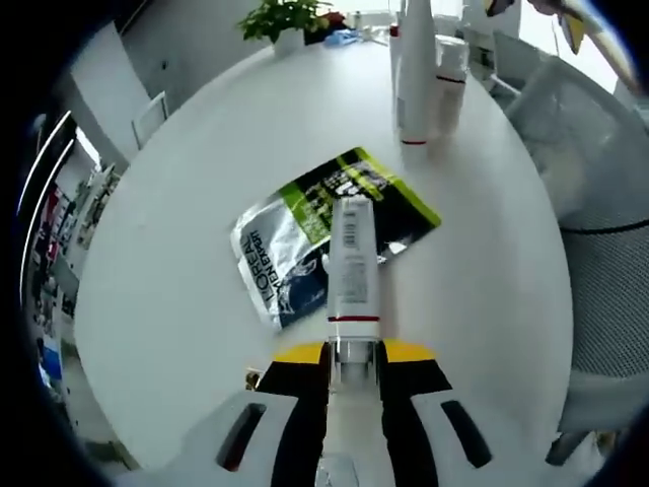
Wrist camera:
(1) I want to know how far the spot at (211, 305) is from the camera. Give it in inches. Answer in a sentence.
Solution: From the viewpoint of this photo, the spot at (211, 305) is 6.3 in away.
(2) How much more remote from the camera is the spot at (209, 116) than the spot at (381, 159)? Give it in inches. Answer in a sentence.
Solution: From the viewpoint, the spot at (209, 116) is farther than the spot at (381, 159) by approximately 7.0 in.
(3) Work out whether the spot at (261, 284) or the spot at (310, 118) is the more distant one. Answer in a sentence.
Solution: Between the spot at (261, 284) and the spot at (310, 118), the one lying at greater depth is the spot at (310, 118).
